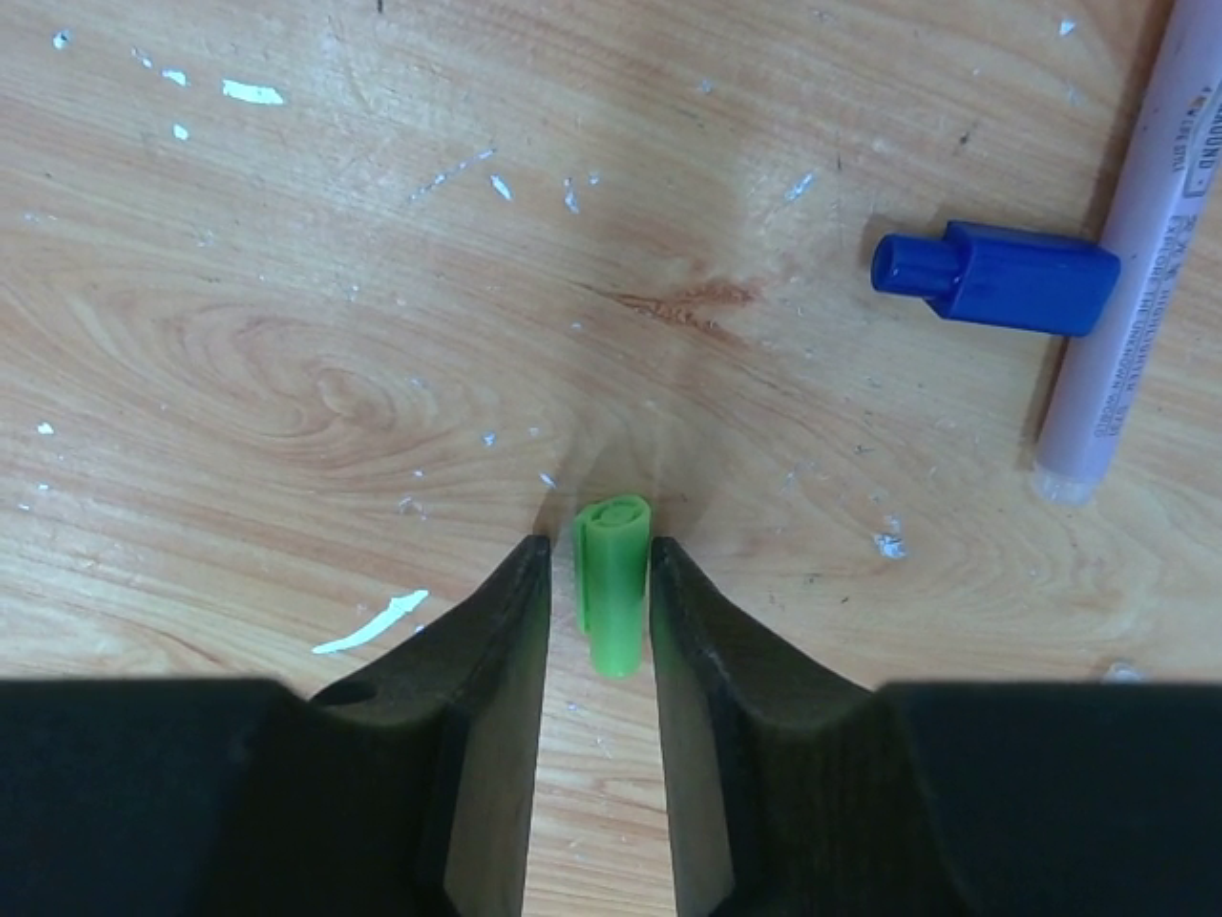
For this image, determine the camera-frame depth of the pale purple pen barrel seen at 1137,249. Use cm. 10.8 cm.
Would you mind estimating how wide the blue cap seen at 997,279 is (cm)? The blue cap seen at 997,279: about 1.4 cm.
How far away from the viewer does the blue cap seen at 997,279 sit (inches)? 4.3 in, roughly.
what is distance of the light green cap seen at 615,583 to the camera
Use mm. Approximately 147 mm.
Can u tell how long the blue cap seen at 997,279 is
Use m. I'd put the blue cap seen at 997,279 at 0.035 m.
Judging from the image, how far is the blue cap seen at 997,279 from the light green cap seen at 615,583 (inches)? It comes to 3.3 in.
